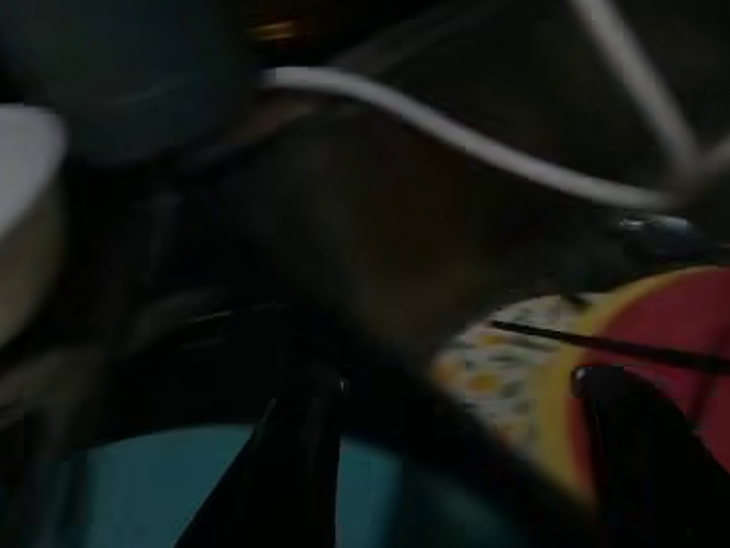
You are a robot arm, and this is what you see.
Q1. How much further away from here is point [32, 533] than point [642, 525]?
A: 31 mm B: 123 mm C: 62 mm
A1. B

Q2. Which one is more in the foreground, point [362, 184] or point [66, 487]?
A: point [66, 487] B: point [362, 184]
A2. A

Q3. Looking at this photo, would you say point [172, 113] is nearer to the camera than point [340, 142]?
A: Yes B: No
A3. A

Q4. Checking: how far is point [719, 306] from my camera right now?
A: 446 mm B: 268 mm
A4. A

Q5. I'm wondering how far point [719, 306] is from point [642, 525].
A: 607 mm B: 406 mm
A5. B

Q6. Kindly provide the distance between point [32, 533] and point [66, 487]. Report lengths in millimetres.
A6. 13 mm

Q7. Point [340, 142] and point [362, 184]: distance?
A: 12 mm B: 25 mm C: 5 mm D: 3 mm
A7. B

